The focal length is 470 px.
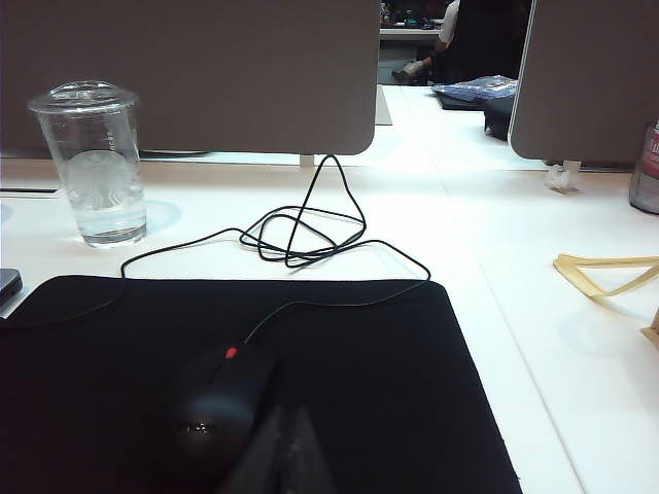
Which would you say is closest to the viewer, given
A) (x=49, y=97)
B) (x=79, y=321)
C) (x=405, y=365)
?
(x=405, y=365)

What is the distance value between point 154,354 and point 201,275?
11.6cm

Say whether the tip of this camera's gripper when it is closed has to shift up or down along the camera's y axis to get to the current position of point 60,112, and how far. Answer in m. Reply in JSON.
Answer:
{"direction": "up", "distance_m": 0.153}

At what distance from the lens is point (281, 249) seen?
479mm

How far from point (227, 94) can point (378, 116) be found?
43.3 centimetres

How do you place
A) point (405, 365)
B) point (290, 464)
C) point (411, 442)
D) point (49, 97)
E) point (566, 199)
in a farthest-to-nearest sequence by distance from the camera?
1. point (566, 199)
2. point (49, 97)
3. point (405, 365)
4. point (411, 442)
5. point (290, 464)

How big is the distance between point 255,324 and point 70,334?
5.52 inches

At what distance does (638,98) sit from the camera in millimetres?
648

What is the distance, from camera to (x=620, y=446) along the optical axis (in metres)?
0.28

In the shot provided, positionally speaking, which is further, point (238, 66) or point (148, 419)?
point (238, 66)

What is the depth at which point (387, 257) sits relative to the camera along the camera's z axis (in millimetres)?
479

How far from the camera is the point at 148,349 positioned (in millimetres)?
348

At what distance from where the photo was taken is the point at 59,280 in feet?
1.40

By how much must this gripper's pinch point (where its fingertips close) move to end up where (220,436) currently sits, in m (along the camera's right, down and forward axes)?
(-0.053, 0.066, 0.158)

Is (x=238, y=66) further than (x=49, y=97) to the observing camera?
Yes

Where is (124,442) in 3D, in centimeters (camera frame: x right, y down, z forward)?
(-12.4, 11.6, 27.7)

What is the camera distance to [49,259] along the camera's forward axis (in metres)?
0.47

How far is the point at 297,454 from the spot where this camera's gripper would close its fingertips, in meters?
0.01

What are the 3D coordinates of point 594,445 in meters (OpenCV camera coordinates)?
(0.156, 0.120, 0.282)

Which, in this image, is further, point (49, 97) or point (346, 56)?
point (346, 56)

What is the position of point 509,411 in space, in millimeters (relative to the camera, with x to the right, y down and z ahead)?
(112, 107, 304)

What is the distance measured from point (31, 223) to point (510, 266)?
52.9cm

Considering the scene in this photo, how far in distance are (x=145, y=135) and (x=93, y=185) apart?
0.28 meters

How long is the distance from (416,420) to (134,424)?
6.83 inches

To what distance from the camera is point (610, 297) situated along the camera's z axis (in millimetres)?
420

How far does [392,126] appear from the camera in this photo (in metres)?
0.96

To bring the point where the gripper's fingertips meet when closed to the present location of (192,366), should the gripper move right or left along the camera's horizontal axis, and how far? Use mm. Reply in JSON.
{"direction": "left", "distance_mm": 83}
